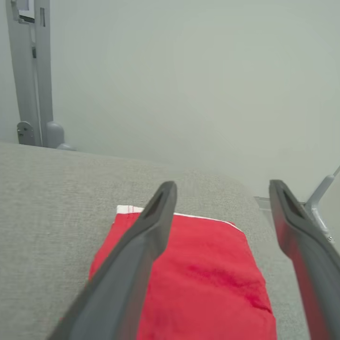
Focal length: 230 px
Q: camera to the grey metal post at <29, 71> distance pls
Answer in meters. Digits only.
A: 0.585
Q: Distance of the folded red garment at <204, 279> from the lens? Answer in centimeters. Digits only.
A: 20.9
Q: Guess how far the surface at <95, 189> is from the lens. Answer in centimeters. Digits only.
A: 33.1
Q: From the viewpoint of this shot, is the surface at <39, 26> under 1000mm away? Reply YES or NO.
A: YES
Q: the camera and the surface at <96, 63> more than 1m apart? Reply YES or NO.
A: NO
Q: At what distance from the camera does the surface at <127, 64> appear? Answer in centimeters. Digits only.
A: 58.8
